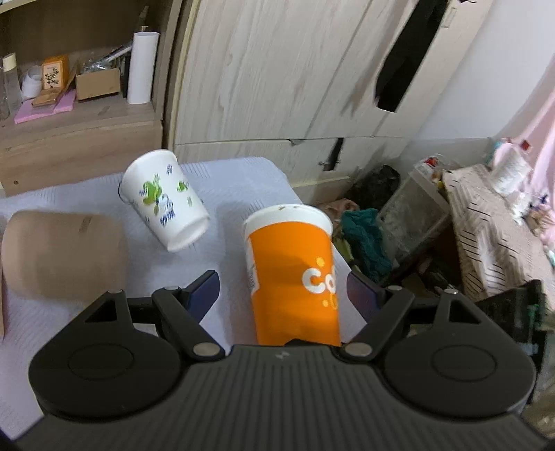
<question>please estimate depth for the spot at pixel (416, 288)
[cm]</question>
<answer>92.1 cm</answer>
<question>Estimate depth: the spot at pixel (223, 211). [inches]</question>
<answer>11.6 in</answer>
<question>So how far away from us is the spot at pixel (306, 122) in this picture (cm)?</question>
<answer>68.7 cm</answer>
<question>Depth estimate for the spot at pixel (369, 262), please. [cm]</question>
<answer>89.0 cm</answer>
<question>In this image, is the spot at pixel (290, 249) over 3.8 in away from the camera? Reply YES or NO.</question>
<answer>YES</answer>
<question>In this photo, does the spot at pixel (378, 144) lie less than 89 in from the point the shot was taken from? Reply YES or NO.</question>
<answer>YES</answer>
